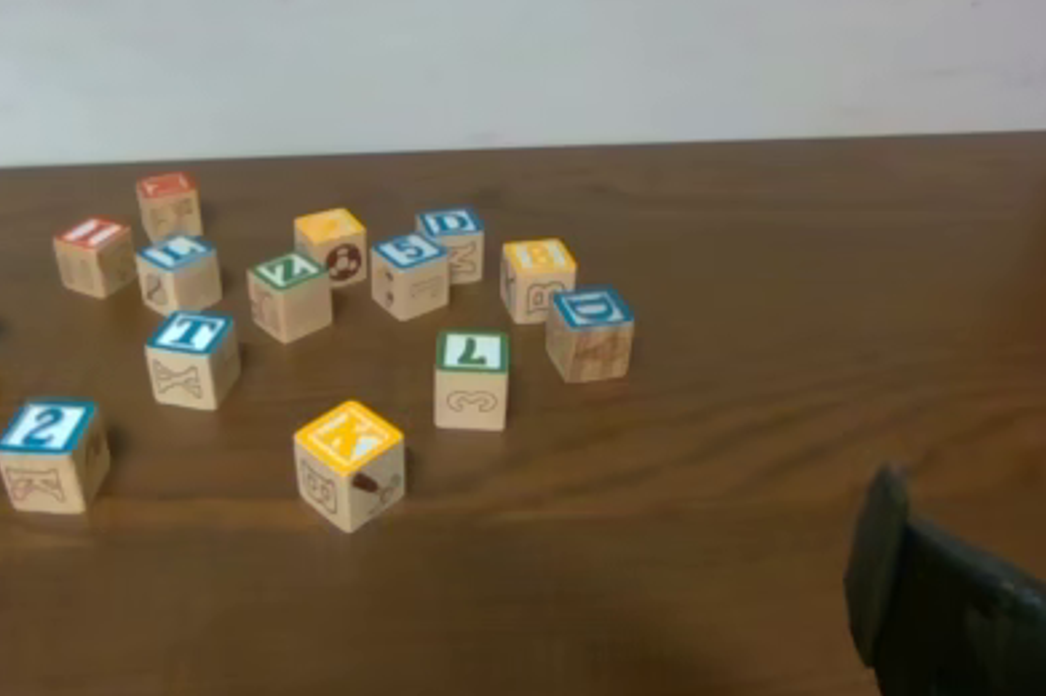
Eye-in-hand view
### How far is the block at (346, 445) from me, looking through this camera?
About 31.3 centimeters

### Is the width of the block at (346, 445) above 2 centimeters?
Yes

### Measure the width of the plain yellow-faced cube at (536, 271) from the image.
About 3.6 centimeters

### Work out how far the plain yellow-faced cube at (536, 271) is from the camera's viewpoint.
About 41.9 centimeters

